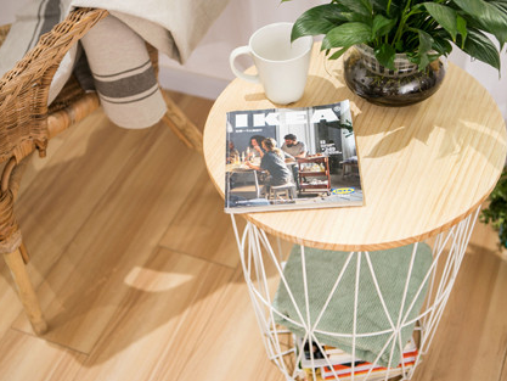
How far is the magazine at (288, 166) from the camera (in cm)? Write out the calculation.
Edges: (225, 157), (357, 157)
Actual span ≈ 20.1 cm
Span in pixels = 357 − 225 = 132 px
Focal length ≈ 600 px
Depth = focal length × actual span ÷ span in pixels = 600 × 20.1 ÷ 132 = 91.4 cm
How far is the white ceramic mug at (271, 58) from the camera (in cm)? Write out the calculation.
Edges: (229, 62), (310, 62)
Actual span ≈ 13.4 cm
Span in pixels = 310 − 229 = 81 px
Depth = focal length × actual span ÷ span in pixels = 600 × 13.4 ÷ 81 = 99.3 cm
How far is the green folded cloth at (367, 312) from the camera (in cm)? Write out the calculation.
Edges: (272, 305), (423, 305)
Actual span ≈ 27.9 cm
Span in pixels = 423 − 272 = 151 px
Depth = focal length × actual span ÷ span in pixels = 600 × 27.9 ÷ 151 = 110.9 cm
